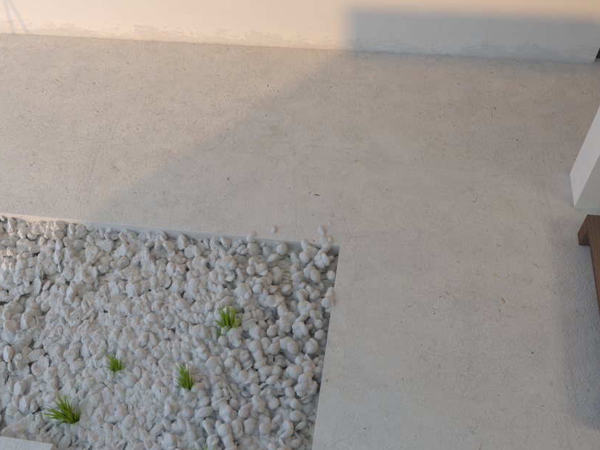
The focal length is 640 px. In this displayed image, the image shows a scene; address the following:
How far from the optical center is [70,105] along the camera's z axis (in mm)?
2716

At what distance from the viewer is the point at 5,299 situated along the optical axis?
83.6 inches

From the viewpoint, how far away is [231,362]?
188 cm

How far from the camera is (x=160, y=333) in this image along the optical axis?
2.01 meters

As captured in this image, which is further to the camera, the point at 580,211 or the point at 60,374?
the point at 580,211

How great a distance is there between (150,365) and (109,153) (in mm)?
963

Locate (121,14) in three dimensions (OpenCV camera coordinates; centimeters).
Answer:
(-80, -94, 290)

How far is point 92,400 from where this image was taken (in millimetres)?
1857

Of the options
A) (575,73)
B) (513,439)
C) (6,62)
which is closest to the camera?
(513,439)

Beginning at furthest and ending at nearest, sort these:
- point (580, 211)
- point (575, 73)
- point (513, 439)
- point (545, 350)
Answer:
point (575, 73) → point (580, 211) → point (545, 350) → point (513, 439)

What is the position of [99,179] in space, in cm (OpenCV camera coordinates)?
(-76, -17, 243)

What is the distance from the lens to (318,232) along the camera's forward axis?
2.23m

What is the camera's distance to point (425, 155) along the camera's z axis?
2.46 m

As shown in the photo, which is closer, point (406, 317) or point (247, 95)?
point (406, 317)

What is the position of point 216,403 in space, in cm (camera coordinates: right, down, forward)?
(-24, 52, 183)

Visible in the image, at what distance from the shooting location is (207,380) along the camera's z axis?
1897 mm

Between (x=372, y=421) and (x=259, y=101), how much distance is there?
144 cm

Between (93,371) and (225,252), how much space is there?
59 cm

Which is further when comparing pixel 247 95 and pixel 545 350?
pixel 247 95

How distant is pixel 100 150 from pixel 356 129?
3.32ft

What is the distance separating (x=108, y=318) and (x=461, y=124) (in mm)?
1514

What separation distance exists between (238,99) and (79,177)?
728 millimetres

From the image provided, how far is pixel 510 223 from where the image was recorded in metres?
2.24
